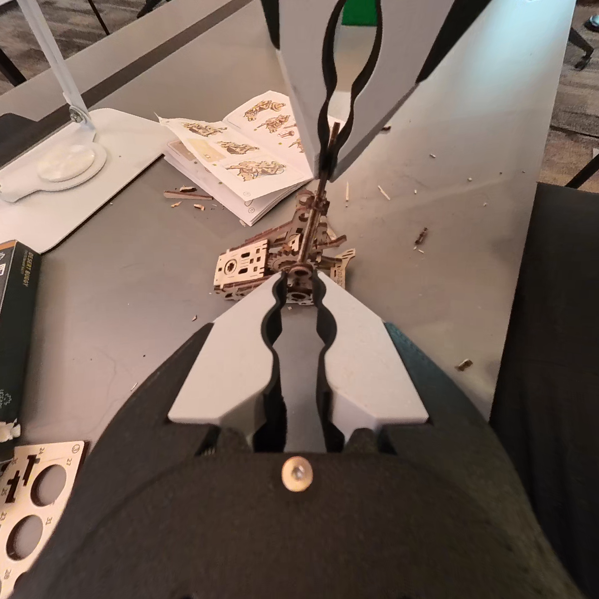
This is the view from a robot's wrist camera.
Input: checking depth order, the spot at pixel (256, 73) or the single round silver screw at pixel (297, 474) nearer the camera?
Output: single round silver screw at pixel (297, 474)
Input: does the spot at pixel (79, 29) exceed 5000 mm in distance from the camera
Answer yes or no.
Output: No
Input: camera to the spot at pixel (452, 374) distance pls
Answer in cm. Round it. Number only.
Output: 17
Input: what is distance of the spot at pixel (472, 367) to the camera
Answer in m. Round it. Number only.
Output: 0.17
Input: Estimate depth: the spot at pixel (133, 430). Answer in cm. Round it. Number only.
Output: 6
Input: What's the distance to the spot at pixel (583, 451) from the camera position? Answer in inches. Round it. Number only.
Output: 6
